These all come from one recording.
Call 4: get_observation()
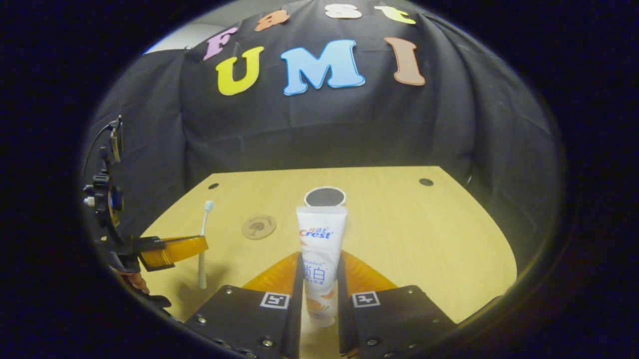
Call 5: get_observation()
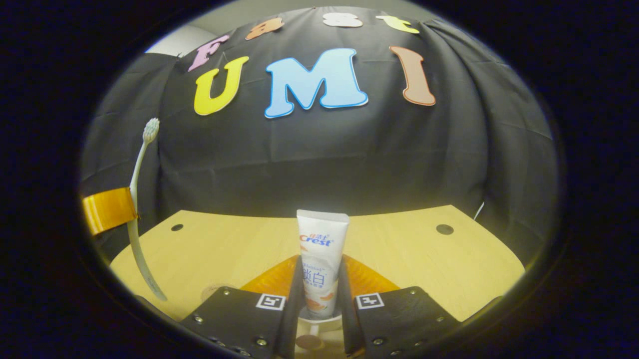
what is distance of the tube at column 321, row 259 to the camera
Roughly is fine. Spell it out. Eleven centimetres
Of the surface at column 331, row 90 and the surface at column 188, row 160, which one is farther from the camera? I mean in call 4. The surface at column 188, row 160
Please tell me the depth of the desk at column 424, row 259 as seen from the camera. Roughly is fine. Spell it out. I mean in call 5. Twenty-four centimetres
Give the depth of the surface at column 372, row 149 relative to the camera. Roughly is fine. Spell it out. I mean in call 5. Forty-eight centimetres
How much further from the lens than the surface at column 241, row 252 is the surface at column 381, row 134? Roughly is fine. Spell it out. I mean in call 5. Fifteen centimetres
